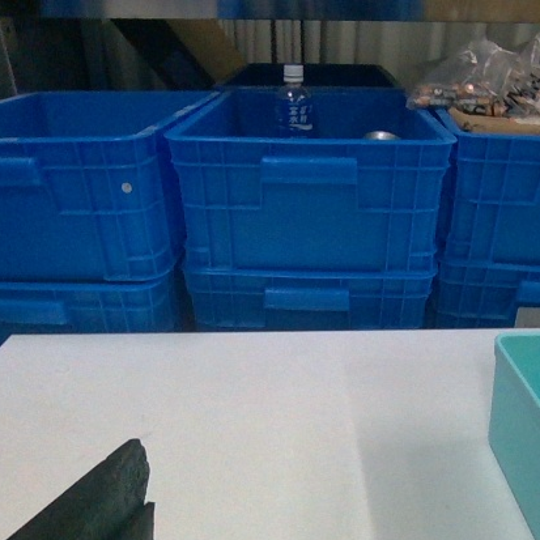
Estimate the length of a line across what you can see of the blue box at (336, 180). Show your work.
True size ≈ 28.9 cm
Endpoints: (179, 180), (441, 180)
Size in pixels = 441 - 179 = 262 px
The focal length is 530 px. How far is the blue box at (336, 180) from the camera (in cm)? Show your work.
Distance = focal length · true size / size in pixels = 530 · 28.9 / 262 = 58.5 cm
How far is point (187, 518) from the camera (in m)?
0.39
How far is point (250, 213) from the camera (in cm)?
60.2
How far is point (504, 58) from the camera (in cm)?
77.6
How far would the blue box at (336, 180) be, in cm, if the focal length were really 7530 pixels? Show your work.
Distance = focal length · true size / size in pixels = 7530 · 28.9 / 262 = 830.6 cm
